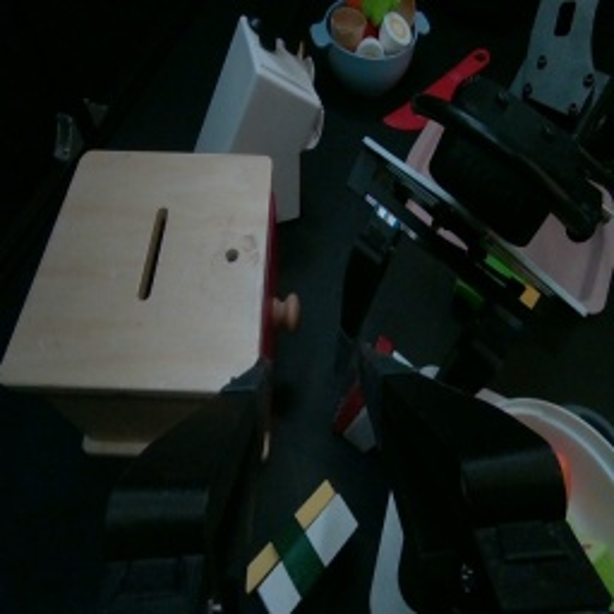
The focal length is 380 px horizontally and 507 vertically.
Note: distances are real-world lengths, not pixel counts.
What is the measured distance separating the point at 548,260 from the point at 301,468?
11.52 inches

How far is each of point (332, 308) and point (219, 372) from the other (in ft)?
0.533

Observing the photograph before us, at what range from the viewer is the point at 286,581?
0.225 meters

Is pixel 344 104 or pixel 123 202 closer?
pixel 123 202

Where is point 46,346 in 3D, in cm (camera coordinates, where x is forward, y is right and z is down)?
(22.0, -15.5, 1.6)

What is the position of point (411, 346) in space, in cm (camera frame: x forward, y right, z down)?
(34.2, 9.4, 2.5)

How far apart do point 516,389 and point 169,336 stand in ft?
0.937

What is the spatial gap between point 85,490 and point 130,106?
0.362 meters

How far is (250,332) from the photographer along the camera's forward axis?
0.224 meters

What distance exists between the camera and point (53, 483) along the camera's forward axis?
0.293 meters

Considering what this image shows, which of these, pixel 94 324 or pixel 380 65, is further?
pixel 380 65

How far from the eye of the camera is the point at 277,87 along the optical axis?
0.305 m

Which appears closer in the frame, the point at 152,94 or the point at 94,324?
the point at 94,324

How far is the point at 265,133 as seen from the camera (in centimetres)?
32.6

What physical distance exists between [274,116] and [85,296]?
0.183 metres

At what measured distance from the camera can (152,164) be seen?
0.920ft

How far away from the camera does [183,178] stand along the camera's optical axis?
27.4cm

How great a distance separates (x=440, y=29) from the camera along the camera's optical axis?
55.0 centimetres

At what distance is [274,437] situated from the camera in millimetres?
309

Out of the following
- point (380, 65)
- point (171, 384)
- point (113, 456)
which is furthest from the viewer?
point (380, 65)

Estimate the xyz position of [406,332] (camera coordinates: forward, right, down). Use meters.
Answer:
(0.348, 0.091, 0.016)

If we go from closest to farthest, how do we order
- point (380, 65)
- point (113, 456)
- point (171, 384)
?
point (171, 384)
point (113, 456)
point (380, 65)

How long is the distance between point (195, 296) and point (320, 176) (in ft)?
0.762
